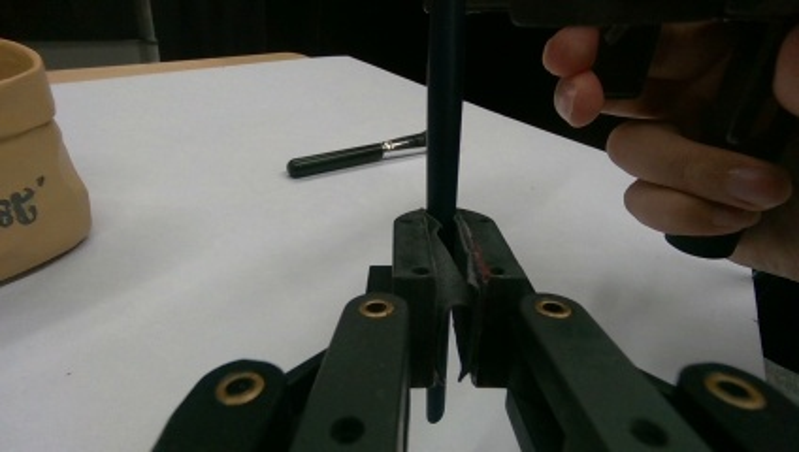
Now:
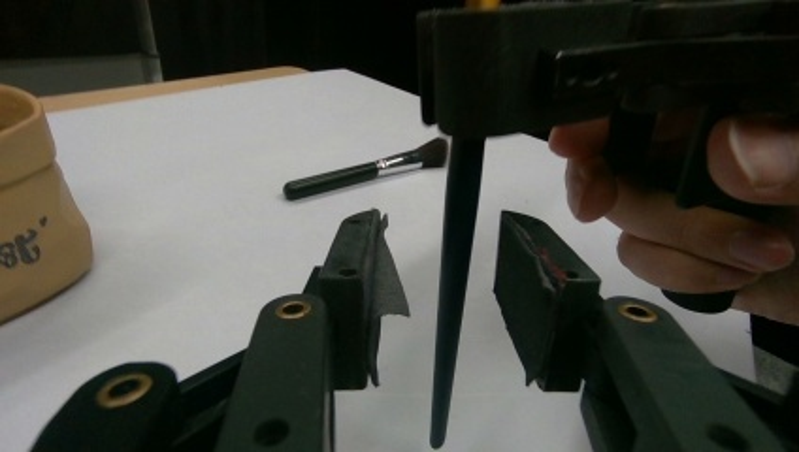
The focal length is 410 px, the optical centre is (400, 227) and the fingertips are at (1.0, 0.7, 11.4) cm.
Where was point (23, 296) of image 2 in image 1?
[19, 258]
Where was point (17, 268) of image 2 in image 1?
[13, 228]
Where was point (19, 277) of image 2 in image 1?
[15, 238]
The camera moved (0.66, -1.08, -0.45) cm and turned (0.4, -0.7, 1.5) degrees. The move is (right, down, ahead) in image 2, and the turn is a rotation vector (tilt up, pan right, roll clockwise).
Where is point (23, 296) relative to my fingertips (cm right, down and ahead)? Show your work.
Same point in image 1: (19, 258)
Lens distortion: small
Corrected for the turn = (19, 258) rotated by (-0.4, 0.7, -1.5) degrees = (29, 270)
Disparity in y = 270 - 296 = -26 px
Pixels from centre = 270 - 227 = 43 px
Depth = (focal length * move down - pixels from centre * move ahead) / disparity = (410 * (-1.08) - 43 * (-0.45)) / (-26) = (-442.8 - (-19.35)) / (-26) = -423.45 / (-26) = 16.3 cm
Right of the camera = (x - centre x) * depth / focal length = (23 - 400) * 16.3 / 410 = -15.0 cm
Down from the camera = (y - centre y) * depth / focal length = (296 - 227) * 16.3 / 410 = 2.7 cm
Offset = (right, down, depth) - fingertips = (-15.0, 2.7, 16.3) - (1.0, 0.7, 11.4) = (-16.0, 2.0, 4.9) cm
Would closing now pinch that exact spot? no
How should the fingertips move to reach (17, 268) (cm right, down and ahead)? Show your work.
Same point in image 1: (13, 228)
Lens distortion: small
Corrected for the turn = (13, 228) rotated by (-0.4, 0.7, -1.5) degrees = (23, 241)
Disparity in y = 241 - 268 = -27 px
Pixels from centre = 241 - 227 = 14 px
Depth = (focal length * move down - pixels from centre * move ahead) / disparity = (410 * (-1.08) - 14 * (-0.45)) / (-27) = (-442.8 - (-6.3)) / (-27) = -436.5 / (-27) = 16.2 cm
Right of the camera ~ -15.3 cm
Down from the camera ~ 1.6 cm
Offset = (right, down, depth) - fingertips = (-15.3, 1.6, 16.2) - (1.0, 0.7, 11.4) = (-16.3, 0.9, 4.8) cm
Would closing now pinch that exact spot? no
